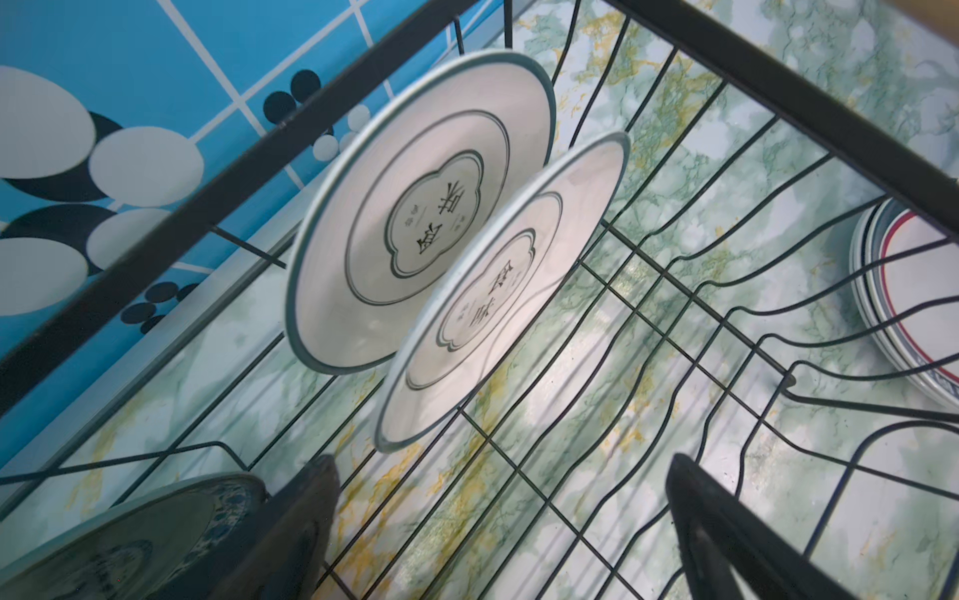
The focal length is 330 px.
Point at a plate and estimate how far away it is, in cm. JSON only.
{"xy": [457, 142], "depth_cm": 15.6}
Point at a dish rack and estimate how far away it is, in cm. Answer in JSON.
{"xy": [697, 344], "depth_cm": 26.3}
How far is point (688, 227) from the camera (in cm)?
28.7
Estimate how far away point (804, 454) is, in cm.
24.5
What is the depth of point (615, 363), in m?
0.26
